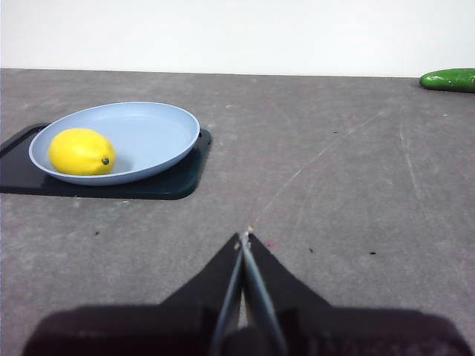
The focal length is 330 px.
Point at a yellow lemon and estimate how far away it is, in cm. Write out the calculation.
Pixel: (82, 152)
Edge pixels: (80, 174), (83, 128)
Size in the image = √((83 − 80)² + (174 − 128)²) = 46 px
Actual size ≈ 5.1 cm
Distance = focal length × actual size ÷ size in the image = 330 × 5.1 ÷ 46 = 36.6 cm
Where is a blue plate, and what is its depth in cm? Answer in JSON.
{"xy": [149, 133], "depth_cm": 45.5}
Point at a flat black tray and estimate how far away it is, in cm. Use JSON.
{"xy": [179, 186], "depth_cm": 36.4}
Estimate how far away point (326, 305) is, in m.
0.080
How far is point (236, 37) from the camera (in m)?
0.701
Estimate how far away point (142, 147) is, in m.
0.428
